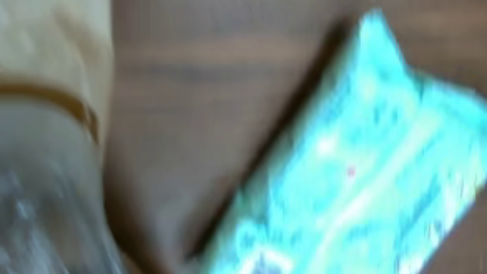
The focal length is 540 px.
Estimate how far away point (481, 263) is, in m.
0.25
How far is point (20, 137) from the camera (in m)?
0.16
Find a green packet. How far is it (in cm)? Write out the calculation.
Location: (344, 211)
Endpoints: (271, 149), (427, 260)
Span in the image = sqrt((427 - 271)^2 + (260 - 149)^2) = 191 px
Real span ≈ 7.4 cm
Depth = focal length * real span / span in the image = 540 * 7.4 / 191 = 20.9 cm
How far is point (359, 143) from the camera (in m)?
0.19
